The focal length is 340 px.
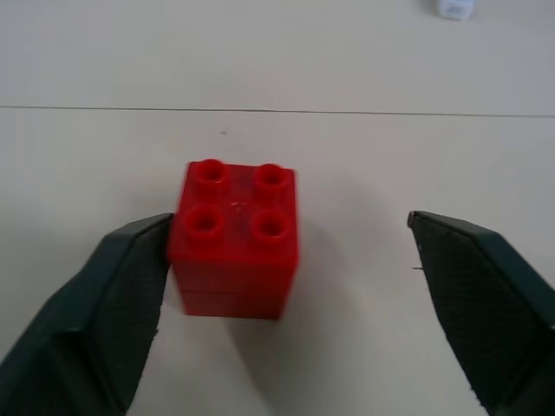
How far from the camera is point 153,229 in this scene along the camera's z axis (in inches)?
3.22

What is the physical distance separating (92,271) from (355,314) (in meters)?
0.08

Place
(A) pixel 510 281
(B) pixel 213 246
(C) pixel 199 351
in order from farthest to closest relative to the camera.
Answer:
(C) pixel 199 351 > (B) pixel 213 246 > (A) pixel 510 281

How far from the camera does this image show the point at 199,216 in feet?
0.27

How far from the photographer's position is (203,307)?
0.340 feet

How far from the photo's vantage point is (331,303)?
0.11 meters

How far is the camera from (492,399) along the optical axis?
0.07 m

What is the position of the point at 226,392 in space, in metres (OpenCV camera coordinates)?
(-0.013, 0.052, 0.095)

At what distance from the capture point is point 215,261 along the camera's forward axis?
81 mm

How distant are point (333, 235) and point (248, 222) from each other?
0.05 meters

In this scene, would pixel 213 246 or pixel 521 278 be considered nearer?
pixel 521 278

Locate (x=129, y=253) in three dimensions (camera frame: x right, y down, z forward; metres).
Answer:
(-0.029, 0.009, 0.068)

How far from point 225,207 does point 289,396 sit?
0.06 metres

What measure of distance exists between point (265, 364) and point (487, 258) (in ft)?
0.22

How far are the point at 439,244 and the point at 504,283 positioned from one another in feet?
0.07

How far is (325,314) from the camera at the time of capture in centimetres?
11.2

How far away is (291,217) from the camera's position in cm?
8.8

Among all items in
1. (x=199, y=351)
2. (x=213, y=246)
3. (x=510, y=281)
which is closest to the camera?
(x=510, y=281)

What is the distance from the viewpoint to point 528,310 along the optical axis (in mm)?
57

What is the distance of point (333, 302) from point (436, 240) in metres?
0.04

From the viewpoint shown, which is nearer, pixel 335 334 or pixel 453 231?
pixel 453 231

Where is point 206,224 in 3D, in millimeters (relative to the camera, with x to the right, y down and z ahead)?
(-16, 4, 84)
